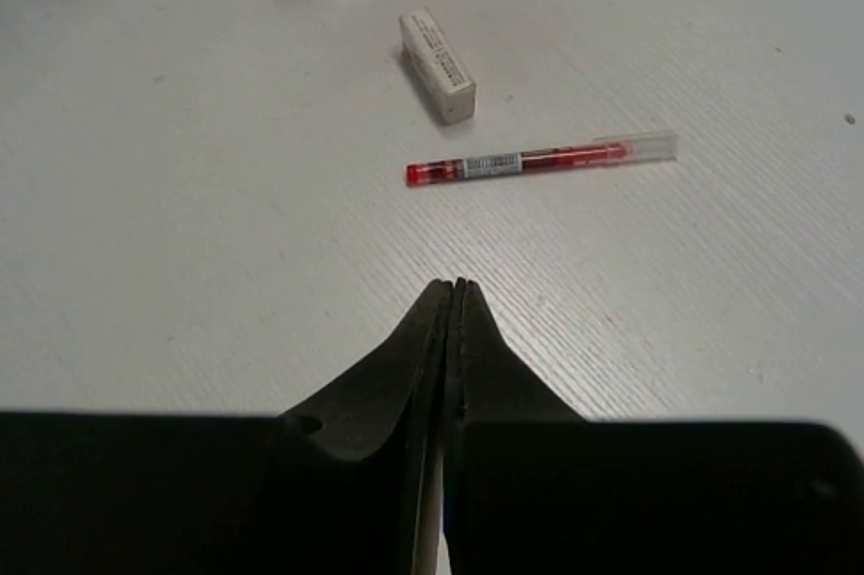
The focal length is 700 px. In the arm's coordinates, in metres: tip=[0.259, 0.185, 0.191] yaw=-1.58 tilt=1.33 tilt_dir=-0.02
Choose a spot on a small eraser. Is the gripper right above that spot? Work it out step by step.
Small eraser: pixel (441, 72)
Where the gripper would land: (451, 429)
Gap right in the picture ≈ -0.011 m
Gap up in the picture ≈ 0.167 m
Picture right, in the arm's axes = (cos(yaw), sin(yaw)) = (cos(-1.58), sin(-1.58)) = (-0.009, -1.000)
Picture up, in the arm's axes = (-sin(yaw), cos(yaw)) = (1.000, -0.009)
Move = gap right · picture right + gap up · picture up = -0.011 · (-0.009, -1.000) + 0.167 · (1.000, -0.009) = (0.167, 0.009) m
Goal = tip + move = (0.259, 0.185) + (0.167, 0.009) = (0.426, 0.194) m
Length of the move = √(0.167² + 0.009²) = 0.167 m
Lined up (within 0.02 m)? 0.167 ≥ 0.02, so no
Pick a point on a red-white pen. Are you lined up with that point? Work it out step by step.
Red-white pen: pixel (645, 147)
Where the gripper would land: (451, 429)
Gap right in the picture ≈ 0.096 m
Gap up in the picture ≈ 0.143 m
Picture right, in the arm's axes = (cos(yaw), sin(yaw)) = (cos(-1.58), sin(-1.58)) = (-0.009, -1.000)
Picture up, in the arm's axes = (-sin(yaw), cos(yaw)) = (1.000, -0.009)
Move = gap right · picture right + gap up · picture up = 0.096 · (-0.009, -1.000) + 0.143 · (1.000, -0.009) = (0.142, -0.097) m
Goal = tip + move = (0.259, 0.185) + (0.142, -0.097) = (0.401, 0.088) m
Length of the move = √(0.142² + (-0.097)²) = 0.172 m
Lined up (within 0.02 m)? 0.172 ≥ 0.02, so no
